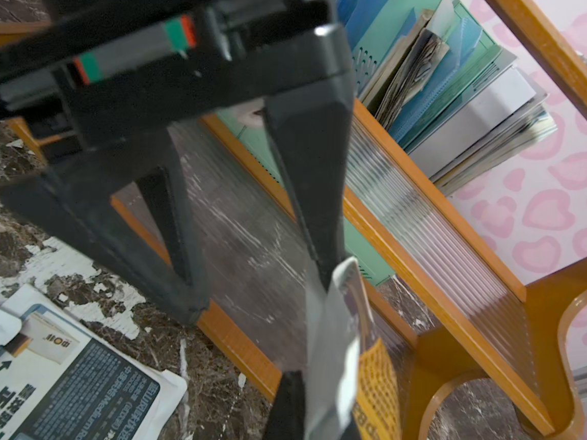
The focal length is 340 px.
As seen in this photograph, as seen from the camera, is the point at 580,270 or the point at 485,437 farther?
the point at 485,437

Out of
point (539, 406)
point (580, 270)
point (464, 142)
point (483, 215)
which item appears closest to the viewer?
point (539, 406)

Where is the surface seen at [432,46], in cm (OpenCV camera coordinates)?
(14.7, -17.2, 34.5)

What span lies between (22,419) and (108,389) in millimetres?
41

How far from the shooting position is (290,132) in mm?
88

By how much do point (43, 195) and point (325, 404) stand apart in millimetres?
92

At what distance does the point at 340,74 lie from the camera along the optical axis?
82 millimetres

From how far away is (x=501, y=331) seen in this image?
285 mm

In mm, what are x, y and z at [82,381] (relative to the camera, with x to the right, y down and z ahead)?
(-128, 90, 221)

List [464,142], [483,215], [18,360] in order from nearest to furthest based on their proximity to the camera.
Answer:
[18,360] → [464,142] → [483,215]

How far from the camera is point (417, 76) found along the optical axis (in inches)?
14.20

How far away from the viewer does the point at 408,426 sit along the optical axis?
343 mm

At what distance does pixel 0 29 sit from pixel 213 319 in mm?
271

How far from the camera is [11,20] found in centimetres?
32.8

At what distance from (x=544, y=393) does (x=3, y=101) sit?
1.155ft

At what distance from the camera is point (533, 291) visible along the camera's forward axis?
341 mm

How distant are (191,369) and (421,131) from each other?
33.5 cm

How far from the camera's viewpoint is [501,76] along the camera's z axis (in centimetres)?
35.0

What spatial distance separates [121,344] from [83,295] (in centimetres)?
4.2

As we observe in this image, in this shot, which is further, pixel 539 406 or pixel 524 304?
pixel 524 304

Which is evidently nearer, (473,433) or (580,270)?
(580,270)

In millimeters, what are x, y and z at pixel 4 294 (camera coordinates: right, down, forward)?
(-182, 43, 228)

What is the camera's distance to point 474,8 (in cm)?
46.8
